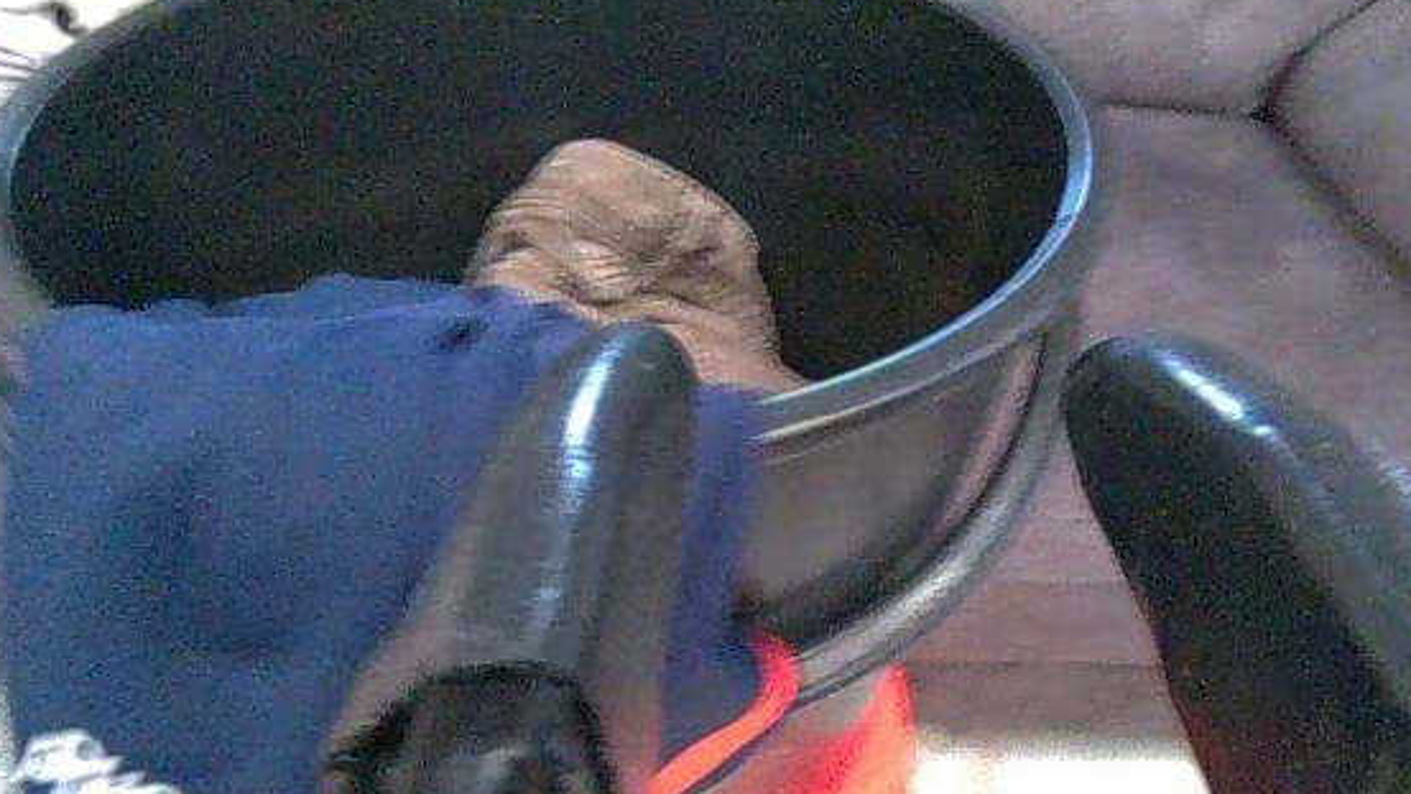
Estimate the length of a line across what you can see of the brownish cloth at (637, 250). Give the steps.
Real size ≈ 12.1 cm
Edge pixels: (508, 197), (772, 307)
Size in the image = √((772 - 508)² + (307 - 197)²) = 286 px
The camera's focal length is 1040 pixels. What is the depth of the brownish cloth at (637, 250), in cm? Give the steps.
Depth = focal length · real size / size in the image = 1040 · 12.1 / 286 = 44.0 cm
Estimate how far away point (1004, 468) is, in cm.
24.5
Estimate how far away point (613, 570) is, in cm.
6.7
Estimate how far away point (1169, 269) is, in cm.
80.4
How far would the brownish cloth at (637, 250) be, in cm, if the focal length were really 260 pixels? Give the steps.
Depth = focal length · real size / size in the image = 260 · 12.1 / 286 = 11.0 cm
